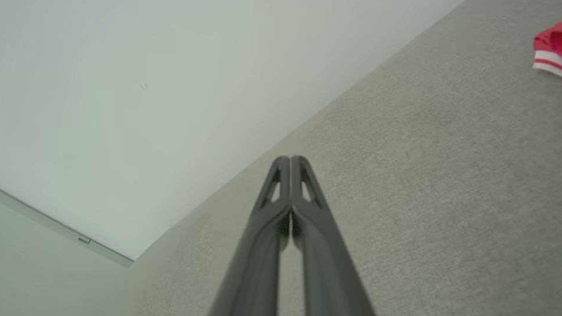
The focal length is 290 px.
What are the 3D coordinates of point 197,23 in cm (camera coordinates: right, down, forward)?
(-17.3, -27.9, 58.5)

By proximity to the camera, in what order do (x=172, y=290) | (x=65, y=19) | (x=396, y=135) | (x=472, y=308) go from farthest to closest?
(x=65, y=19) > (x=172, y=290) > (x=396, y=135) > (x=472, y=308)

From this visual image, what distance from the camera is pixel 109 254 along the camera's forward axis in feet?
3.625

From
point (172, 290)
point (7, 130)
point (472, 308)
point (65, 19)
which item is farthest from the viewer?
point (7, 130)

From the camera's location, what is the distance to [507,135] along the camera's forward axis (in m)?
0.197

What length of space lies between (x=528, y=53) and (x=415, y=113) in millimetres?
101

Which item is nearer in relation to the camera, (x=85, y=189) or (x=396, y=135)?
(x=396, y=135)

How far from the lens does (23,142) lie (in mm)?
811

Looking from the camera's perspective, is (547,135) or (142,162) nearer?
(547,135)

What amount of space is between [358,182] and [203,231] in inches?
12.21

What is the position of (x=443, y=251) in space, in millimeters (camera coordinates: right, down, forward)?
(103, 60, 182)

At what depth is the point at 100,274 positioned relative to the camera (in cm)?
105.0

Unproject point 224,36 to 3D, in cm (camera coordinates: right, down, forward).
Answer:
(-11.9, -25.6, 59.5)

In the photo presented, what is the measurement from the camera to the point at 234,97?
671 millimetres

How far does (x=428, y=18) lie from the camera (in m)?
0.540

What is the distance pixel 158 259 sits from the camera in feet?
1.860

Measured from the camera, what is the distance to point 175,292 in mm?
410

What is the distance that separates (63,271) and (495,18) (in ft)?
4.226

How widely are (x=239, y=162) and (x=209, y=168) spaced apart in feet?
0.296

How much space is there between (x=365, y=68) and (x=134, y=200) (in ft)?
2.572

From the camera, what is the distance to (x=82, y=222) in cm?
101.4

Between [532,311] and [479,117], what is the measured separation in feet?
0.470

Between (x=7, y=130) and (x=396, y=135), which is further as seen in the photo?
(x=7, y=130)
